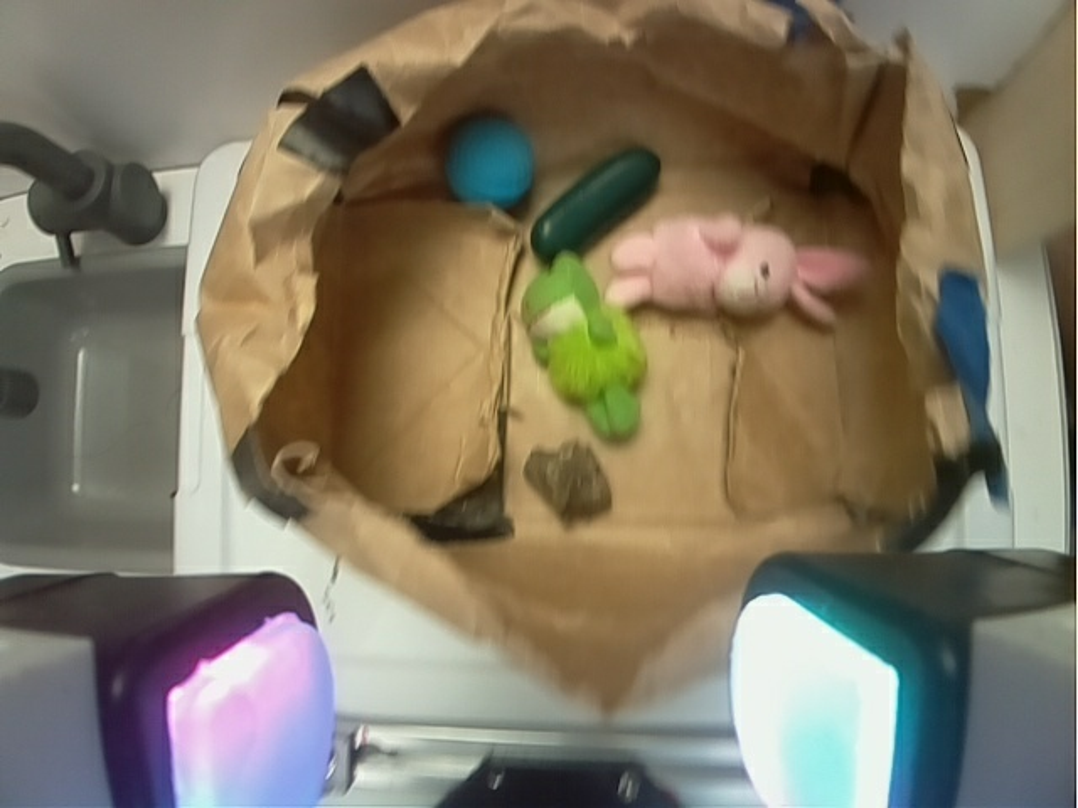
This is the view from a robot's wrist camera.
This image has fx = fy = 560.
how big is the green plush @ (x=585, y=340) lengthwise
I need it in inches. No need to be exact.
3 in
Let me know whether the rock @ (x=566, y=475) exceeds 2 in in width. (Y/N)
N
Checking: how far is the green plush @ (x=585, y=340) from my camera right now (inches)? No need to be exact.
9 in
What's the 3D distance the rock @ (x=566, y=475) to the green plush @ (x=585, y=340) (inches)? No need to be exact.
2 in
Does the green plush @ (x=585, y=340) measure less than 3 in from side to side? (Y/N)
Y
